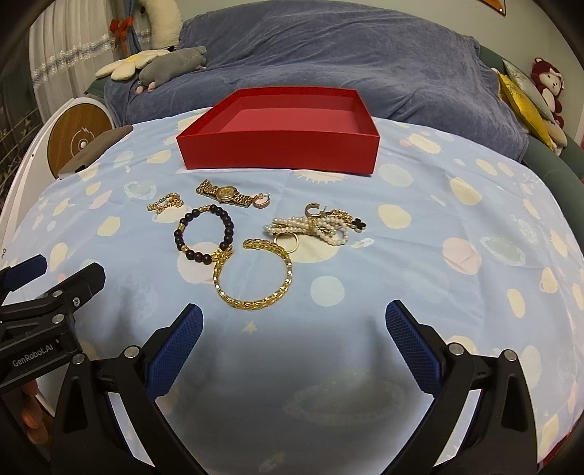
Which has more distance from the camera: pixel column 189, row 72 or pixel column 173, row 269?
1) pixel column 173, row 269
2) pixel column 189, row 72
2
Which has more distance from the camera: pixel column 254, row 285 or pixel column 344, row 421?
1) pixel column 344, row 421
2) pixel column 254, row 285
2
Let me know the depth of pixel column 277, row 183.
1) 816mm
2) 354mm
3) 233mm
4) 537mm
3
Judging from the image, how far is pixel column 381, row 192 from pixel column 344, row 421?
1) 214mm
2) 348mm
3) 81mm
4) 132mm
1
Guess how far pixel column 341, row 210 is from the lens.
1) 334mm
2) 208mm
2
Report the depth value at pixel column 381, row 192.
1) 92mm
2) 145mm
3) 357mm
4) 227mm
4
